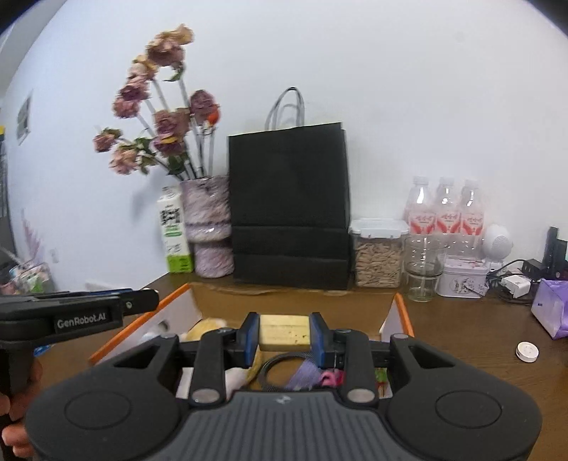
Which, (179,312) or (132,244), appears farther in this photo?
(132,244)

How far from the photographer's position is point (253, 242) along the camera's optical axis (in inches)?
22.46

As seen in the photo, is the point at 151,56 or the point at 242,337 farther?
the point at 151,56

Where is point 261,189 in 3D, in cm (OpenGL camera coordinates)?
(-4.8, 13.7, -53.3)

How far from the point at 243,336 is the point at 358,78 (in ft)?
2.007

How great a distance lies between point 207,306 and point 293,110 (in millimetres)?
474

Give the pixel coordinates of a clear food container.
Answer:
(378, 254)

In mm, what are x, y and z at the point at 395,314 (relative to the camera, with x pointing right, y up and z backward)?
(145, -76, -319)

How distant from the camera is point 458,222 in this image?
478mm

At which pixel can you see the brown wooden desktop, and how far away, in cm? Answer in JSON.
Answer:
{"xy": [462, 330], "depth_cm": 34.2}

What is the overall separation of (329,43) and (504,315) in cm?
69.3

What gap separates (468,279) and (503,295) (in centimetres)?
10.6

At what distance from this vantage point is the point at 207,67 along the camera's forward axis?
0.578m

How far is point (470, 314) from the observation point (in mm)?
378

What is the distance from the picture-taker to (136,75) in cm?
39.9

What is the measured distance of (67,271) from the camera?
113.4cm

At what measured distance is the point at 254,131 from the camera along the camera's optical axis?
1.980 feet

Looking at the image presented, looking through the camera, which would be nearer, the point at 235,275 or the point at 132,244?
the point at 235,275

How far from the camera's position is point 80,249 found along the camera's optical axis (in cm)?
101.6

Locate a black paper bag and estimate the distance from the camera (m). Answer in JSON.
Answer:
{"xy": [289, 209], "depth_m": 0.524}

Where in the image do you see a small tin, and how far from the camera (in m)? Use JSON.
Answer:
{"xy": [462, 280], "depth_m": 0.429}
